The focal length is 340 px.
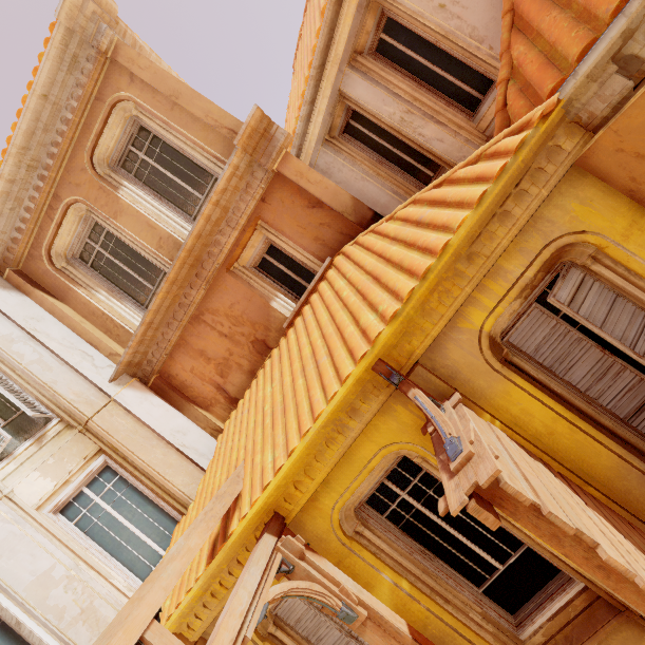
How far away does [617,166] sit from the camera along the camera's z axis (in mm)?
3275

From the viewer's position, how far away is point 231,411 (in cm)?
700

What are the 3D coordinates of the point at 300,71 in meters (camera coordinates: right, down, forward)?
(-0.53, -5.99, 8.08)

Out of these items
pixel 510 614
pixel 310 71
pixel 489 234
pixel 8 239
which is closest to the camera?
pixel 489 234

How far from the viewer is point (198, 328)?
22.6 feet

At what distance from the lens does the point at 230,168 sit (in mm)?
5785

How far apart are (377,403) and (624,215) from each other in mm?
3180

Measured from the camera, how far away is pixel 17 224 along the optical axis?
706 cm

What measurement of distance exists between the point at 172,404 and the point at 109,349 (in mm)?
1716

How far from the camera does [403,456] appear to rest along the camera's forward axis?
181 inches

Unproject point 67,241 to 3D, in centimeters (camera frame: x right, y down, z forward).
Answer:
(-551, -175, 729)

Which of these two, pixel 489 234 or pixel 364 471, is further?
pixel 364 471

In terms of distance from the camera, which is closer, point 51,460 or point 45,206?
point 51,460

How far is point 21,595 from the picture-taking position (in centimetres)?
490

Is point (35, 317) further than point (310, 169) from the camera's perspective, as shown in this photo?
Yes

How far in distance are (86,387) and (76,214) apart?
3.64 m

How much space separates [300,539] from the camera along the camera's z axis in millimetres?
3987

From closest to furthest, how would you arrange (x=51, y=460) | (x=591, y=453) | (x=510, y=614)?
(x=591, y=453) → (x=510, y=614) → (x=51, y=460)

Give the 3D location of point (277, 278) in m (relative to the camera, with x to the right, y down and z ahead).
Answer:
(-0.93, -0.91, 6.93)

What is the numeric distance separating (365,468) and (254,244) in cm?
459

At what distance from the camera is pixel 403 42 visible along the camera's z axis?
6.33m

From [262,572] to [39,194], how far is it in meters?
8.07

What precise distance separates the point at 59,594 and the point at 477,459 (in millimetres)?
6458
